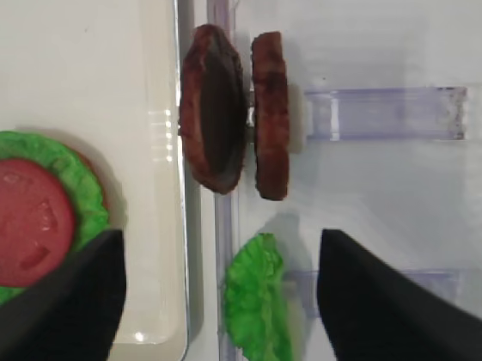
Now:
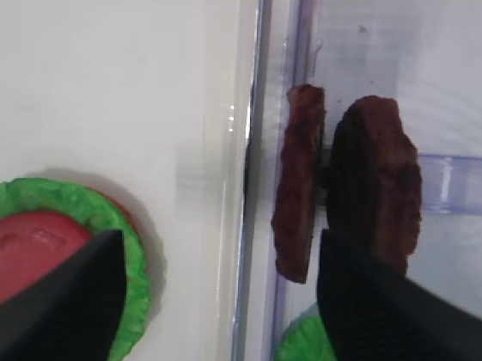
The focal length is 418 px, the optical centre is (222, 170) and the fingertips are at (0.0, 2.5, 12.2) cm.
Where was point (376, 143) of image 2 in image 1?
[255, 61]
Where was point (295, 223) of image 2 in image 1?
[190, 126]
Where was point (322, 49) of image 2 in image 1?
[239, 5]
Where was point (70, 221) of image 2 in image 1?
[35, 165]
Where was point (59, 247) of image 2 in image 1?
[28, 186]
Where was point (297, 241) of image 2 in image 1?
[195, 142]
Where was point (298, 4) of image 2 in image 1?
out of view
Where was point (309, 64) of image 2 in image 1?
[229, 19]
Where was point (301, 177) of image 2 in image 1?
[192, 89]
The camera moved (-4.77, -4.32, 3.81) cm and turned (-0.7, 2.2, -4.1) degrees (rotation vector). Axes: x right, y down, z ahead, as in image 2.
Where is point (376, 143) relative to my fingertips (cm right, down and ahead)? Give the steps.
Match in image 1: (255, 61)
Lens distortion: small
Without the rotation = (255, 61) rotated by (0.7, -2.2, 4.1) degrees = (247, 58)
Parallax in x = 247 - 376 = -129 px
Pixels from centre = 247 - 222 = 25 px
Depth = (focal length * move right - pixels from centre * move ahead) / parallax = (418 * (-4.77) - 25 * 3.81) / (-129) = (-1993.86 - 95.25) / (-129) = -2089.11 / (-129) = 16.2 cm
Right of the camera = (x - centre x) * depth / focal length = (376 - 222) * 16.2 / 418 = 6.0 cm
Down from the camera = (y - centre y) * depth / focal length = (143 - 170) * 16.2 / 418 = -1.0 cm
Offset = (right, down, depth) - fingertips = (6.0, -1.0, 16.2) - (0.0, 2.5, 12.2) = (6.0, -3.5, 4.0) cm
Is that point where the fingertips would close? no
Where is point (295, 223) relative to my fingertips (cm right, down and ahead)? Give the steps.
Match in image 1: (190, 126)
Lens distortion: small
Without the rotation = (190, 126) rotated by (0.7, -2.2, 4.1) degrees = (177, 118)
Parallax in x = 177 - 295 = -118 px
Pixels from centre = 177 - 222 = -45 px
Depth = (focal length * move right - pixels from centre * move ahead) / parallax = (418 * (-4.77) - (-45) * 3.81) / (-118) = (-1993.86 - (-171.45)) / (-118) = -1822.41 / (-118) = 15.4 cm
Right of the camera = (x - centre x) * depth / focal length = (295 - 222) * 15.4 / 418 = 2.7 cm
Down from the camera = (y - centre y) * depth / focal length = (223 - 170) * 15.4 / 418 = 2.0 cm
Offset = (right, down, depth) - fingertips = (2.7, 2.0, 15.4) - (0.0, 2.5, 12.2) = (2.7, -0.5, 3.2) cm
Is that point where the fingertips would close? no
